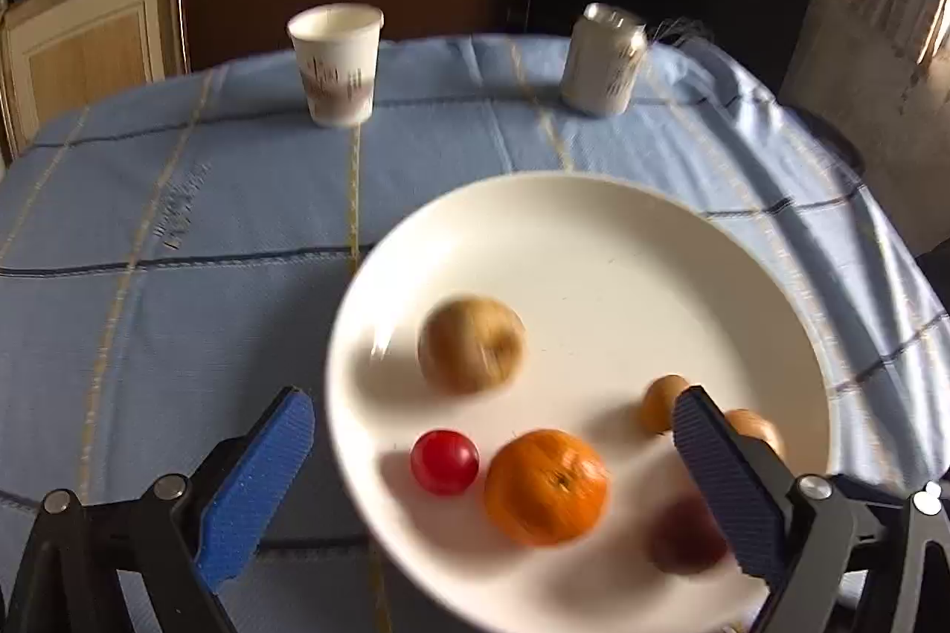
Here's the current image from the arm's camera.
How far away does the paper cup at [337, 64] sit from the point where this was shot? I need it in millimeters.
294
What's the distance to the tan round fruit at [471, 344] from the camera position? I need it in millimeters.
178
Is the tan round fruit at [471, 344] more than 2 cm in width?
Yes
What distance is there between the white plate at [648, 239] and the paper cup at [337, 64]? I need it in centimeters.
24.6
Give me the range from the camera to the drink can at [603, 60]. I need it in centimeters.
34.7
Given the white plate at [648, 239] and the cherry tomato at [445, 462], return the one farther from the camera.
white plate
